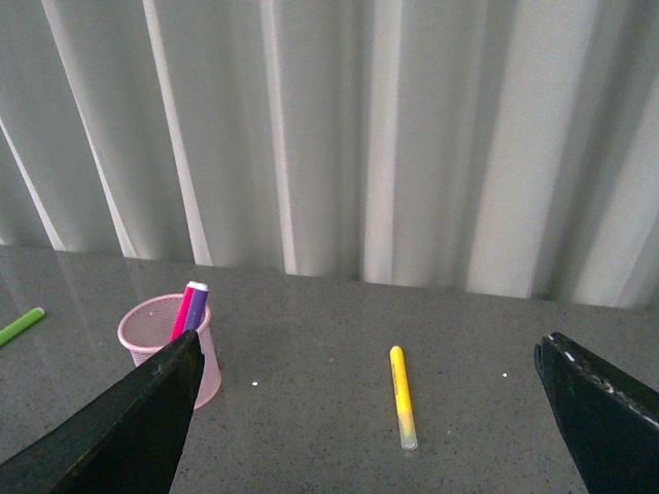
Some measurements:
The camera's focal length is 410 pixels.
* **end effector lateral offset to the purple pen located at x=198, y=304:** left 14.4 cm
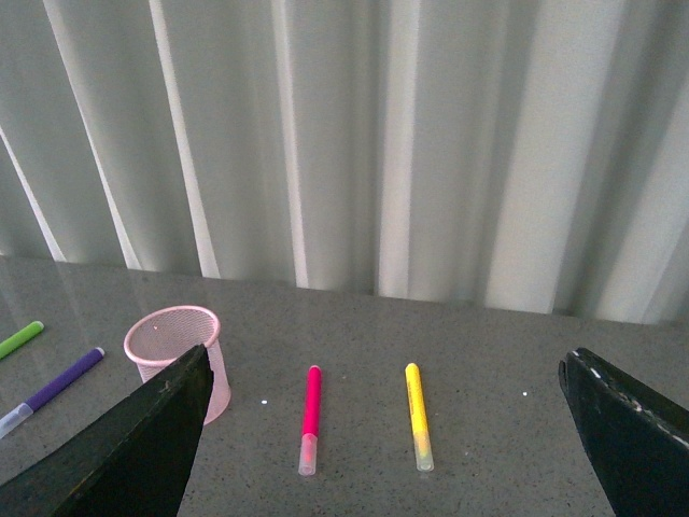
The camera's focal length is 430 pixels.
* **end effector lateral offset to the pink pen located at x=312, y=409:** left 4.2 cm
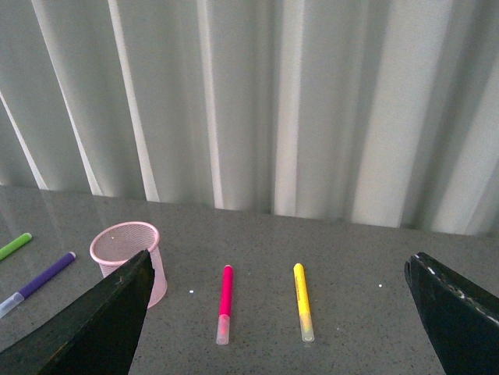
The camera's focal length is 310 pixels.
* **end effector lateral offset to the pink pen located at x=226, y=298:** left 4.2 cm
